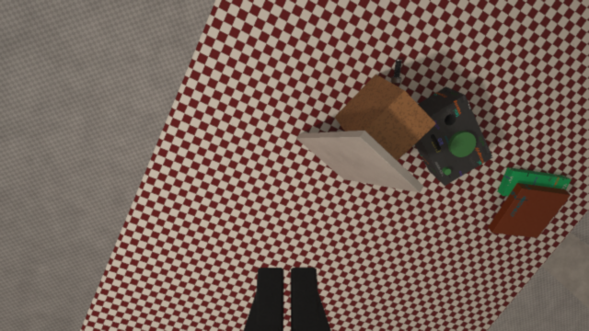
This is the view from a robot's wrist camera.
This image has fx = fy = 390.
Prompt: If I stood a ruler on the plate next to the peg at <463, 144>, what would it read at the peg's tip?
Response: Roughly 0.6 cm.

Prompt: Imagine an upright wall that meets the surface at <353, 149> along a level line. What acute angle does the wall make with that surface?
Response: Roughly 25 degrees.

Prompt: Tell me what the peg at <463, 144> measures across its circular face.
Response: Roughly 3.1 cm.

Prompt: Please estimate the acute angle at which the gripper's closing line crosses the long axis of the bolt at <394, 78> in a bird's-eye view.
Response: Roughly 89 degrees.

